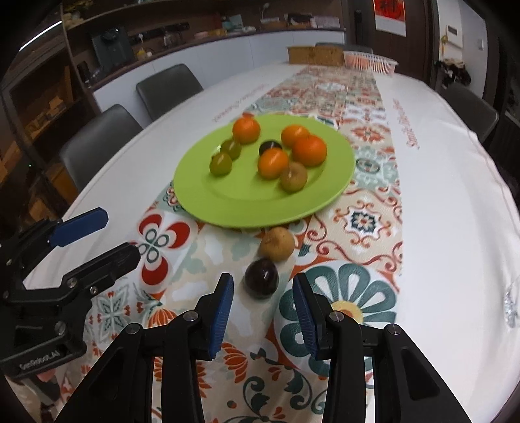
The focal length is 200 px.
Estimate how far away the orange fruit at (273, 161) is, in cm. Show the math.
True size: about 3.6 cm
Edge pixels: (261, 176), (282, 150)
Size in pixels = sqrt((282 - 261)^2 + (176 - 150)^2) = 33 px
Depth = focal length * true size / size in pixels = 200 * 3.6 / 33 = 21.8 cm
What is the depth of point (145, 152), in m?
0.347
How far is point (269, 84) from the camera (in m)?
0.499
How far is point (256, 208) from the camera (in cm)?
18.2
